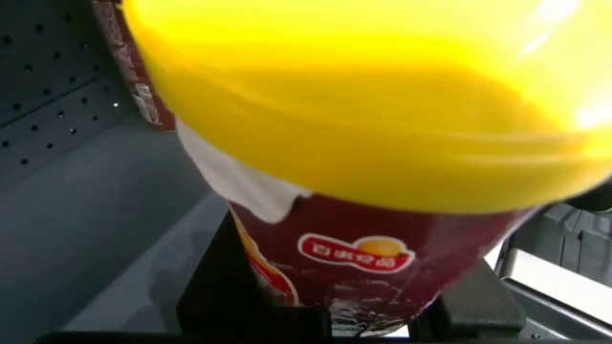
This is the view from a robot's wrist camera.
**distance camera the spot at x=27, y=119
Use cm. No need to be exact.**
About 28 cm

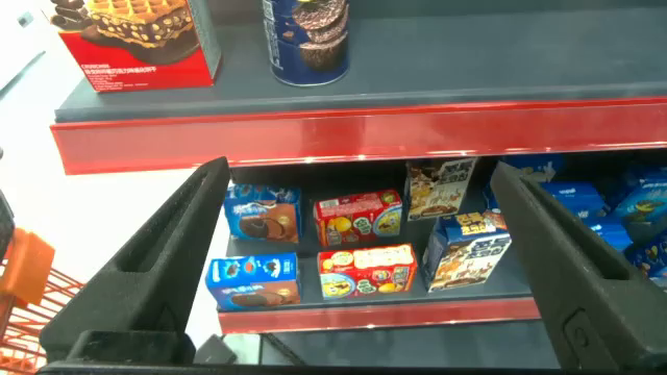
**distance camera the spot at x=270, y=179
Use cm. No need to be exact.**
About 59 cm

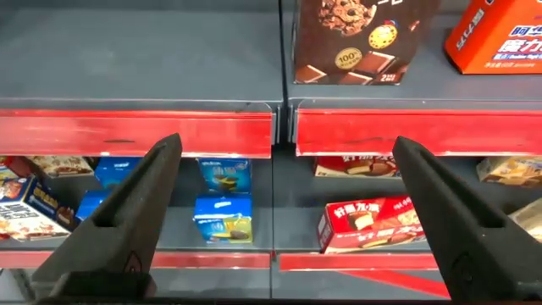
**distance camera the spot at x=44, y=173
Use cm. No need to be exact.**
About 61 cm

